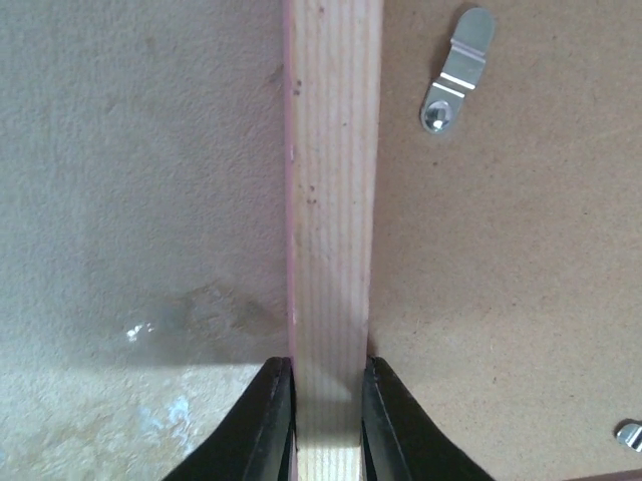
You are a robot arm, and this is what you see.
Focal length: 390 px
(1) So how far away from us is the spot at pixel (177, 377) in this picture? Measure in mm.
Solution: about 101 millimetres
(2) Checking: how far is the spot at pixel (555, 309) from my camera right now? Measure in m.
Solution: about 0.112 metres
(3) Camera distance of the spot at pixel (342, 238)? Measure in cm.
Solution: about 7.6 centimetres
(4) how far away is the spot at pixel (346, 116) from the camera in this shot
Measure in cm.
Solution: about 7.0 centimetres
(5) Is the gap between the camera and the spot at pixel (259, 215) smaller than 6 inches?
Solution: yep
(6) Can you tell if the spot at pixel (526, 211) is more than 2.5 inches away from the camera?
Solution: yep
